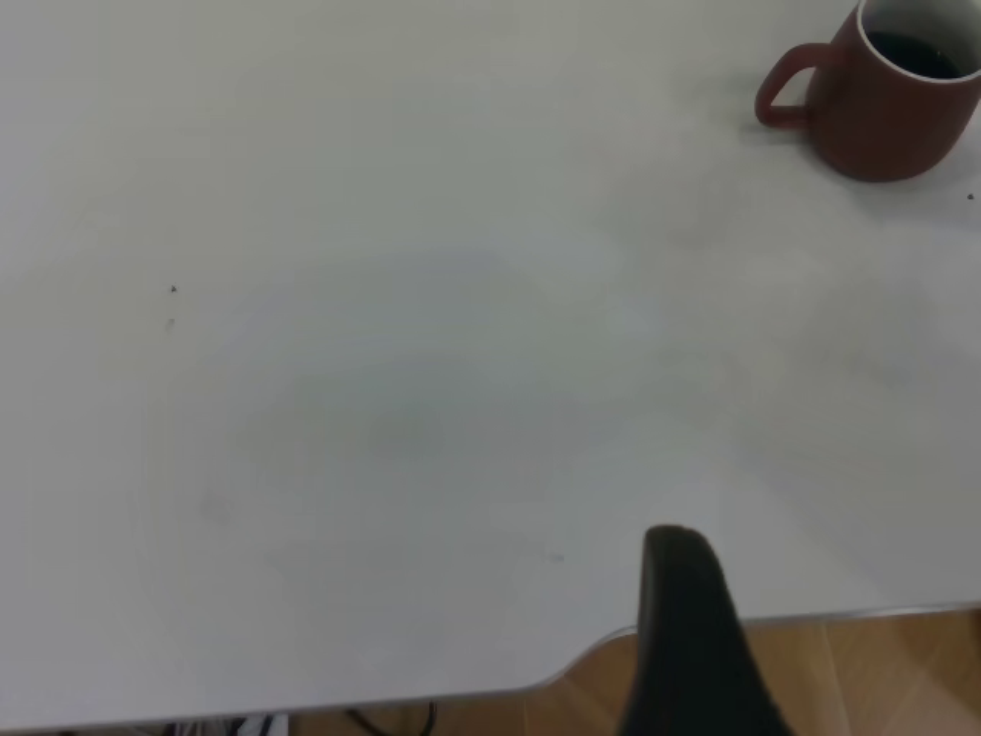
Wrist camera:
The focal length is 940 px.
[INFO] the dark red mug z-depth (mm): 512
